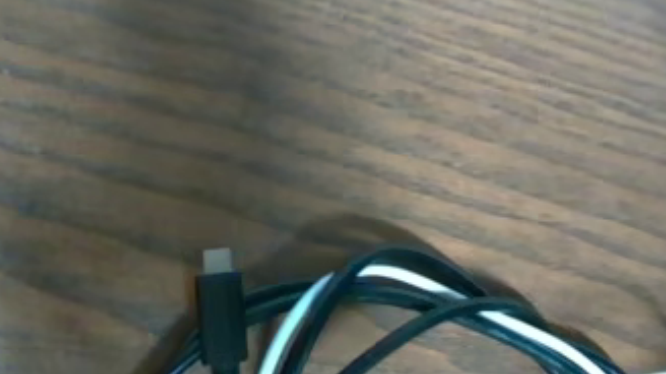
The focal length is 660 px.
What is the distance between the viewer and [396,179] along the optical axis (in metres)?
0.198

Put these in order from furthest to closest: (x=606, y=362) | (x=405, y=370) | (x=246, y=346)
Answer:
1. (x=606, y=362)
2. (x=405, y=370)
3. (x=246, y=346)

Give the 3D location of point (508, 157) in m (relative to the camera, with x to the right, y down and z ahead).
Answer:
(0.055, -0.009, 0.213)

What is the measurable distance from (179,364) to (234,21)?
9.7 centimetres

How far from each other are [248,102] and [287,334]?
66 millimetres

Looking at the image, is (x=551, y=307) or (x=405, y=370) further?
(x=551, y=307)

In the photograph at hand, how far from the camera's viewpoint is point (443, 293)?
189 mm

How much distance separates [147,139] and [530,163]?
0.120m

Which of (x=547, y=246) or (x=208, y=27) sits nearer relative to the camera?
(x=208, y=27)

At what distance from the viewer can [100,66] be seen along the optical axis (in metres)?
0.174

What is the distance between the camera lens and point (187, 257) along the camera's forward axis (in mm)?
171

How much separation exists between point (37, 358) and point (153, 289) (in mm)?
32

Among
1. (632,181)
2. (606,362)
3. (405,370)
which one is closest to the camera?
(405,370)

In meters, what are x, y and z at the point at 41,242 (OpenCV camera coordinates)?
(-0.073, 0.014, 0.159)

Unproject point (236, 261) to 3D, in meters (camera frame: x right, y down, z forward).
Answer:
(-0.026, 0.020, 0.175)

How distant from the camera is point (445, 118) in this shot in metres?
0.208

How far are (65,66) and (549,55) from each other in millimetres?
155

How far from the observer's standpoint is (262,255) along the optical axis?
0.178 metres

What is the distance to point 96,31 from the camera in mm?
175

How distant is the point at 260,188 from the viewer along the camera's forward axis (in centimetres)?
18.2

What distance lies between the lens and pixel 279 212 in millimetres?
182

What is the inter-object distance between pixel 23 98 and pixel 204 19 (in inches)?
2.15

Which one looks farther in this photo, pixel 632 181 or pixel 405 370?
pixel 632 181
